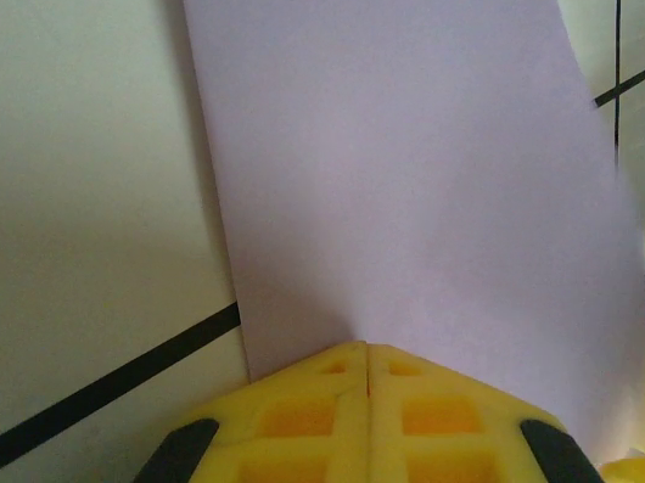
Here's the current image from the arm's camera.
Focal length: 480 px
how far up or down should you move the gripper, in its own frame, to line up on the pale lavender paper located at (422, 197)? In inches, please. 1.0 in up
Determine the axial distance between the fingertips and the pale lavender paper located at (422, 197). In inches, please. 1.0 in
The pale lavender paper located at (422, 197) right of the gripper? yes
